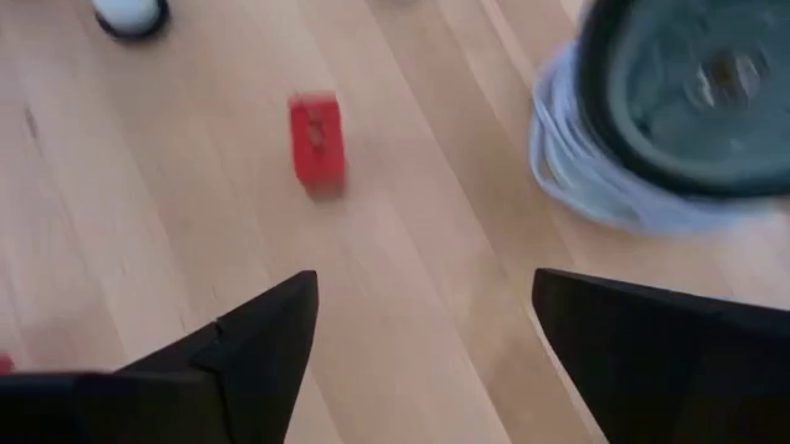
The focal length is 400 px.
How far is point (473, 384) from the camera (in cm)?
25.3
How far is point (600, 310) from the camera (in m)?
0.08
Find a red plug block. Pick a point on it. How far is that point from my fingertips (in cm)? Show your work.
Where the fingertips would meet: pixel (433, 290), depth ≈ 10.9 cm
Red plug block: pixel (316, 133), depth ≈ 21.4 cm
Ahead = object depth - fingertip depth = 21.4 - 10.9 = 10.5 cm
Right of the fingertips ≈ -5.2 cm
Down from the fingertips ≈ -6.6 cm
Distance = sqrt(ahead^2 + right^2 + down^2) = sqrt(10.5^2 + (-5.2)^2 + (-6.6)^2) = 13.4 cm
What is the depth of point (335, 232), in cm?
26.3
